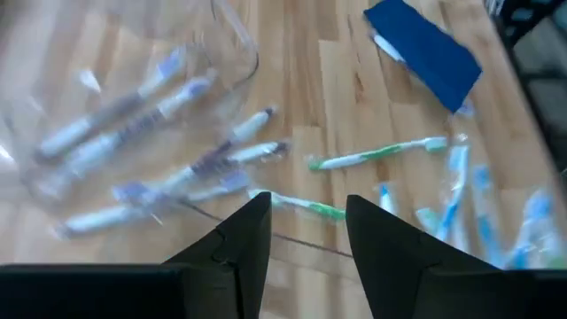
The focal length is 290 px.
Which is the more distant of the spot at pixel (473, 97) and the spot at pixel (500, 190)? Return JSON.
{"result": "spot at pixel (473, 97)"}

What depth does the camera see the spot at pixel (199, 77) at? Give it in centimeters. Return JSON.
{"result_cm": 36.2}

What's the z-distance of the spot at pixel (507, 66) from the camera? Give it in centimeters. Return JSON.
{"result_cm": 45.7}

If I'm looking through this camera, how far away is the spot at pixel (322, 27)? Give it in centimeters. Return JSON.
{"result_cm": 42.7}

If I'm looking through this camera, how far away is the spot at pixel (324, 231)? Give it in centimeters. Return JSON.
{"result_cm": 30.8}

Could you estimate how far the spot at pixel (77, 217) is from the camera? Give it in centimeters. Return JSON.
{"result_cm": 27.5}

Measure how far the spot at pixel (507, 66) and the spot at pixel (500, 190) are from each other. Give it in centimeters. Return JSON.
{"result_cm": 22.7}

